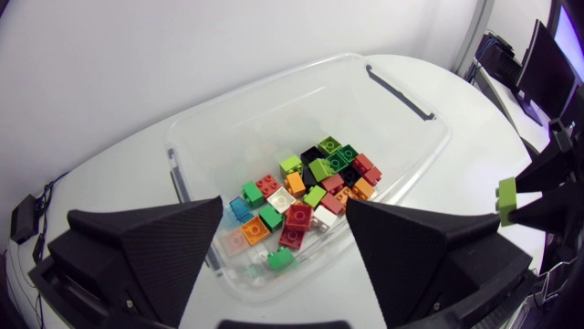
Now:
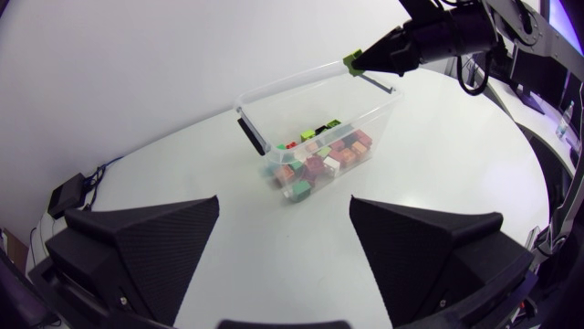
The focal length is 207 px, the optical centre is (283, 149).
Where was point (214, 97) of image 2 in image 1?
[164, 92]
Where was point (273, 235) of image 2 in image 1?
[244, 310]
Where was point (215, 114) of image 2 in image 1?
[167, 114]
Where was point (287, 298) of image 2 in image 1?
out of view
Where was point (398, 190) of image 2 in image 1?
hidden
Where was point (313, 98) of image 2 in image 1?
[301, 108]
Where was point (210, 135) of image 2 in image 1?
[158, 148]
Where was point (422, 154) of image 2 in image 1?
[438, 185]
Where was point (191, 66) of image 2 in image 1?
[128, 54]
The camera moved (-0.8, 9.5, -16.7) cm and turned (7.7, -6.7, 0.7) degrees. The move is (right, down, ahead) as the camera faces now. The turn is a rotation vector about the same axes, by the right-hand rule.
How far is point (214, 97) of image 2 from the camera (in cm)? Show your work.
Same point in image 1: (164, 92)
Lens distortion: too large to triangulate
Estimated depth ≈ 62.1 cm
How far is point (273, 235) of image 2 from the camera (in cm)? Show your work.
Same point in image 1: (244, 310)
Lens distortion: too large to triangulate
Estimated depth ≈ 36.3 cm
